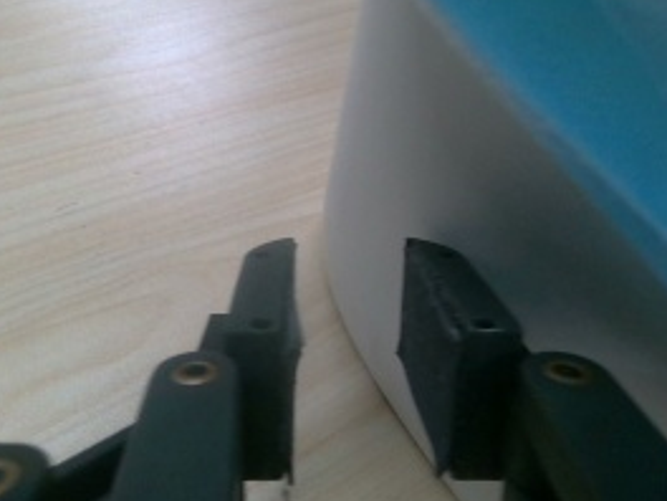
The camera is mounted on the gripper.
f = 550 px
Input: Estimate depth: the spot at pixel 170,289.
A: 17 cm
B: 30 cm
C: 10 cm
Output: A
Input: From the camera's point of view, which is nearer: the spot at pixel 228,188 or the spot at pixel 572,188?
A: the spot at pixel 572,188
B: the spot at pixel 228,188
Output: A
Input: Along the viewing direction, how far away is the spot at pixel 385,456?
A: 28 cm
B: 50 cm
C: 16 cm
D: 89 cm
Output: C
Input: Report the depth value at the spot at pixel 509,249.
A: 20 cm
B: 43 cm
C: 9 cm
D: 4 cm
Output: C
